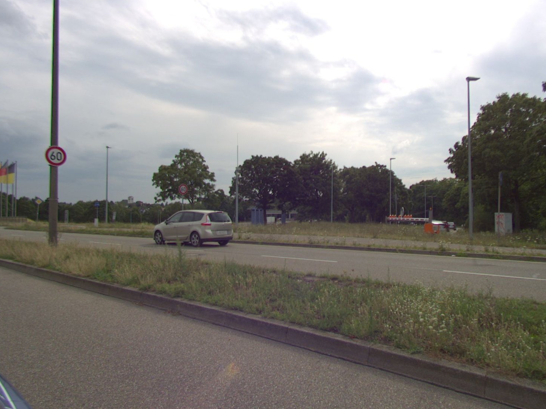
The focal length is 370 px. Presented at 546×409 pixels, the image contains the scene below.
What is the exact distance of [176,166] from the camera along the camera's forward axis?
54459mm

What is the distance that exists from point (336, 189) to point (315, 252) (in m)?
48.4

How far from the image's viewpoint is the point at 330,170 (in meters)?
62.4

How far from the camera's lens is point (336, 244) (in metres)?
15.4

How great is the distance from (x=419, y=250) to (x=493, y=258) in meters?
2.57

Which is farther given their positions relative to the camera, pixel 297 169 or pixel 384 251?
pixel 297 169

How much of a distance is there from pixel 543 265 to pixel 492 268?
1.87m

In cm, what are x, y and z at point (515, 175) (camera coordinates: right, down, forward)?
(1940, -223, 2873)

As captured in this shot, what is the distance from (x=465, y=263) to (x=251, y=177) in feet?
150

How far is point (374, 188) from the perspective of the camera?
1897 inches

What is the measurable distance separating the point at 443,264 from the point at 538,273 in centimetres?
223

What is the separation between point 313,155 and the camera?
6066 cm

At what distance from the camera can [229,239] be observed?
51.0 feet

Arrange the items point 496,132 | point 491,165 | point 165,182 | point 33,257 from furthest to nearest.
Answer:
point 165,182, point 496,132, point 491,165, point 33,257

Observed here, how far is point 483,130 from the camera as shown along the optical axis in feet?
105

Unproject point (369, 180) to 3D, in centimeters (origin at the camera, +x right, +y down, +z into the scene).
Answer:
(1287, -314, 4919)

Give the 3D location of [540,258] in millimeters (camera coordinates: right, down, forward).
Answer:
(8064, 1605, 10802)

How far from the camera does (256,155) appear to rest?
55325 millimetres

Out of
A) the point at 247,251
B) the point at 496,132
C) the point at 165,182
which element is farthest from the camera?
the point at 165,182

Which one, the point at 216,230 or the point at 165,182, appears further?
the point at 165,182

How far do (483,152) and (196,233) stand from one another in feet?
86.3

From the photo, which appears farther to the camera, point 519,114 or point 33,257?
point 519,114

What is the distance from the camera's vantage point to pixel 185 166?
5102cm
